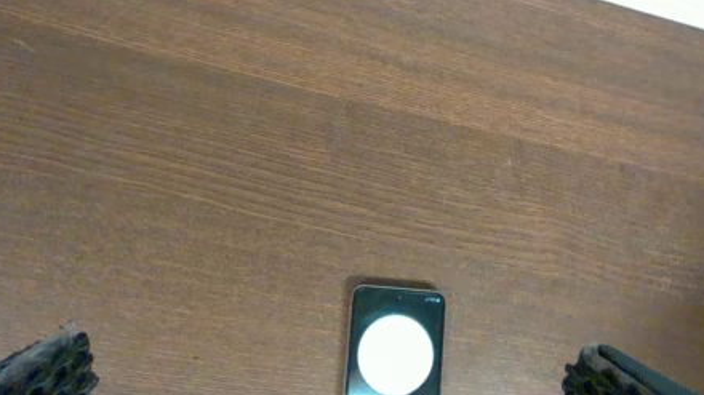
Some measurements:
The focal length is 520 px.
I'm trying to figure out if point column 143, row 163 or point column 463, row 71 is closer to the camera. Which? point column 143, row 163
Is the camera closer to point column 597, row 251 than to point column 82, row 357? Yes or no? no
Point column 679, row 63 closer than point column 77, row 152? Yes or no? no
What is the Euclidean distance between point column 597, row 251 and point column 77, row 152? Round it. 0.41 metres
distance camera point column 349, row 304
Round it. 0.39 metres
